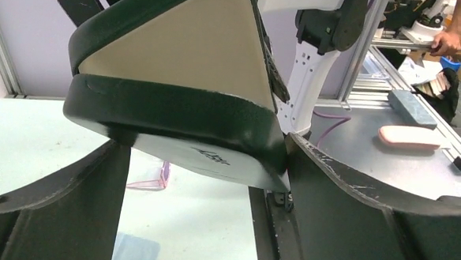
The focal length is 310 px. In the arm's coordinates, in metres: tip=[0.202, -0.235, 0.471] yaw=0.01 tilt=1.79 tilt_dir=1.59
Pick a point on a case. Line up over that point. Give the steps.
Case: at (185, 54)
Where the gripper would land: (207, 133)
Error right in the image ≈ -0.009 m
Error up in the image ≈ -0.016 m, after correcting for the viewing angle (in raw pixels, the point is above the landing spot)
Image right, in the arm's axes = (cos(yaw), sin(yaw)) = (cos(0.01), sin(0.01)) = (1.000, 0.010)
Image up, in the arm's axes = (-sin(yaw), cos(yaw)) = (-0.010, 1.000)
Move = error right × image right + error up × image up = -0.009 × (1.000, 0.010) + (-0.016) × (-0.010, 1.000) = (-0.009, -0.016) m
New position = tip + move = (0.202, -0.235) + (-0.009, -0.016) = (0.193, -0.251) m
Distance to move = √((-0.009)² + (-0.016)²) = 0.018 m
Lined up already (within 0.02 m)? 0.018 < 0.02, so yes
